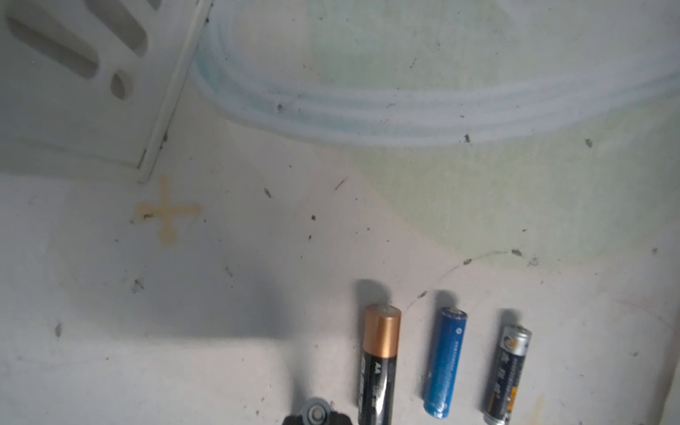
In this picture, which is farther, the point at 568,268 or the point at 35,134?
the point at 568,268

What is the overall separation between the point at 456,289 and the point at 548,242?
1.67 inches

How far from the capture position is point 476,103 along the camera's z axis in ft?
0.400

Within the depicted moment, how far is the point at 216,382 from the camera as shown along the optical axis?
0.115 meters

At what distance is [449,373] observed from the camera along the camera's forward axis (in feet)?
0.392

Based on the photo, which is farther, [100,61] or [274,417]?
[274,417]

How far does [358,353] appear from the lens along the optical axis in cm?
12.2

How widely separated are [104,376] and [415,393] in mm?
132

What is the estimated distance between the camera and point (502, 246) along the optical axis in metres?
0.128

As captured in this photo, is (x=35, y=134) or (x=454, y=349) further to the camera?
(x=454, y=349)

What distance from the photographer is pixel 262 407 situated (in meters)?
0.118

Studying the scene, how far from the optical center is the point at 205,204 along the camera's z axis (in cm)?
11.0

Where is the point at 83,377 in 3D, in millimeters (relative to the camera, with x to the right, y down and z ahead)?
(-106, 63, 108)

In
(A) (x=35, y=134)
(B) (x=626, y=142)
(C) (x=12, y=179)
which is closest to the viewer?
(A) (x=35, y=134)

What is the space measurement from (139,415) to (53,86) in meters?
0.120

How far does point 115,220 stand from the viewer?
0.348ft

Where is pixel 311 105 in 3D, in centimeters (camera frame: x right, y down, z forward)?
(-1.1, -3.6, 11.4)

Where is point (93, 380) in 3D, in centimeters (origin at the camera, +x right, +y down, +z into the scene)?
(-10.2, 6.5, 10.8)

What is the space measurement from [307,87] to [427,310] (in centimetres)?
9.6

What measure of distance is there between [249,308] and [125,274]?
5.0cm

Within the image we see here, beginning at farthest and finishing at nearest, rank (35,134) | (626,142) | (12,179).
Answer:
1. (626,142)
2. (12,179)
3. (35,134)

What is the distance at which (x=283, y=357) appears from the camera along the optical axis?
0.118m
